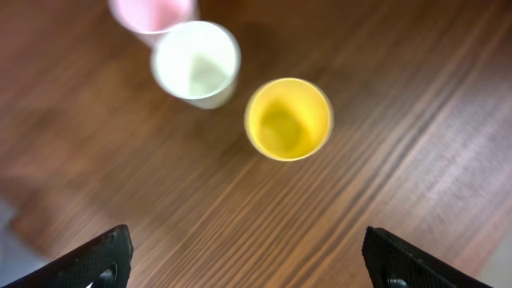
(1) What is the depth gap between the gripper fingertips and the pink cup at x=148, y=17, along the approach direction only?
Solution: 26.3 cm from the fingertips.
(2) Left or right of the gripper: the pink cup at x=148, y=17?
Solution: My answer: left.
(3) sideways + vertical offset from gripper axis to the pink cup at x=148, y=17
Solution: To center the pink cup at x=148, y=17 on the tool axis, the gripper moves 12.5 cm left and 8.0 cm up.
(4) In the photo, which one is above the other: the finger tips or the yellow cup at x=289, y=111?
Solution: The yellow cup at x=289, y=111 appears above the finger tips in the photo.
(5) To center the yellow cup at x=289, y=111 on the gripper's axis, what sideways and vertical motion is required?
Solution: The gripper should go 4.1 cm right and 2.5 cm down.
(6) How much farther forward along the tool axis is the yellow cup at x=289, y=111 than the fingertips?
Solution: Around 23.1 cm to go.
